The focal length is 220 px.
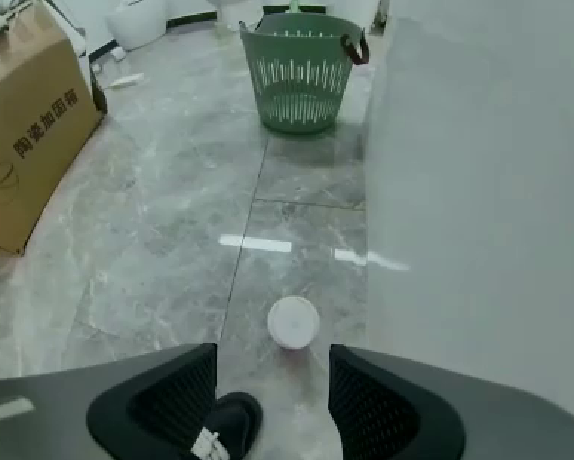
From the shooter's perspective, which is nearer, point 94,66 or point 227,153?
point 227,153

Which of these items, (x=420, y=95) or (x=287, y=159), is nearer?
(x=420, y=95)

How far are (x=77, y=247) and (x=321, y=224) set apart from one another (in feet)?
2.261

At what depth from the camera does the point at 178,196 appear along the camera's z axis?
0.580 meters

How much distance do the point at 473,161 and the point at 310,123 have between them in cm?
55.8

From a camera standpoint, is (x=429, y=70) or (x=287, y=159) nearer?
(x=429, y=70)

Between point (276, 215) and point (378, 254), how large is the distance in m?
0.252

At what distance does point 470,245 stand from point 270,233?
1.328 ft

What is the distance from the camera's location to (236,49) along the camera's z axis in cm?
116.4

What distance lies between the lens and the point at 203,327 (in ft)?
1.357

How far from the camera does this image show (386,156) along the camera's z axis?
0.437 meters

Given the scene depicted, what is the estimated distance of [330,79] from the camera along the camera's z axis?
1.742 ft

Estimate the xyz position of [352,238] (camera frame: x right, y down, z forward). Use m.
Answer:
(0.152, 0.018, 0.512)

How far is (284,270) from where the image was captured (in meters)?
0.474

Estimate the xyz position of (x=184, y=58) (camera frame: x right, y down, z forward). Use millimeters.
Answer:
(-636, -1097, 1155)

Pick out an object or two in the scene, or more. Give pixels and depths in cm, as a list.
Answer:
- green slatted basket (306, 74): 51.1 cm

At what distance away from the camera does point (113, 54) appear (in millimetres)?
1334

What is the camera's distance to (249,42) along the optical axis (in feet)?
1.572
